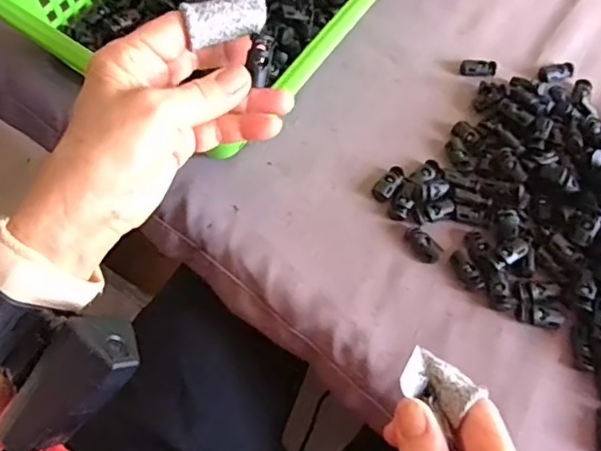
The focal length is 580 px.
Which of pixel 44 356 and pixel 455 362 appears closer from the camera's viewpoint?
pixel 44 356

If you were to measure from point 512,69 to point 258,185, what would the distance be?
235mm

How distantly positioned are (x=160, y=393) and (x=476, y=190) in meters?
0.257

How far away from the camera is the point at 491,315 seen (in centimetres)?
37.6

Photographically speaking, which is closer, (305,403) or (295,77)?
(295,77)

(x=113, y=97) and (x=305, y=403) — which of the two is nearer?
(x=113, y=97)

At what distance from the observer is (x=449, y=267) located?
1.266 feet

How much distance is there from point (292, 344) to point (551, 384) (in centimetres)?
16.0

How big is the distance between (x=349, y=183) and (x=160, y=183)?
0.164 meters

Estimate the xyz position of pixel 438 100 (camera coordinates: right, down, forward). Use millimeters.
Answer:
(107, -98, 448)

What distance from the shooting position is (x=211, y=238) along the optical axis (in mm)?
383

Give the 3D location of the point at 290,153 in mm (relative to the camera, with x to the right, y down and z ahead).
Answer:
(-7, -52, 414)

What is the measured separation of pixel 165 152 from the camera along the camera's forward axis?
10.24 inches

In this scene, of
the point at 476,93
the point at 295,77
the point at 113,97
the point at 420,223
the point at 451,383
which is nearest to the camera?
the point at 113,97

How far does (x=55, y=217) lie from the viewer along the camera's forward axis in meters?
0.239

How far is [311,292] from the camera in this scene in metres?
0.368

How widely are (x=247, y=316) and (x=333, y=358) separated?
0.063m

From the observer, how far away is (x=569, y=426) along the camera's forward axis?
0.357m

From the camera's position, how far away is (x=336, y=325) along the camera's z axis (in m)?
0.364

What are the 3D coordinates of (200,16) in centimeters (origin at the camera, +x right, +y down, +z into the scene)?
(-4.9, -10.2, 27.5)

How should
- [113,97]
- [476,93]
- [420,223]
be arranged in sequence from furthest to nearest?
[476,93], [420,223], [113,97]

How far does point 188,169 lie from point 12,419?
0.629ft

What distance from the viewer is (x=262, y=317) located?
1.245ft
